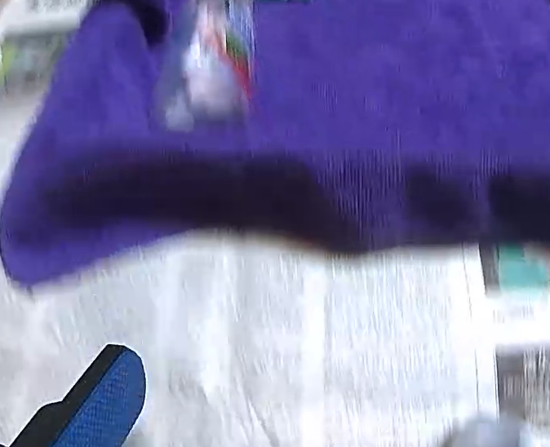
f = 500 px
The camera sees the spot at (365, 228) at a depth of 16 centimetres.
The camera sees the spot at (303, 171) at a depth of 15 centimetres.
Ranking the spot at (246, 441) and the spot at (99, 38) by depth, the farther comes out as the spot at (99, 38).
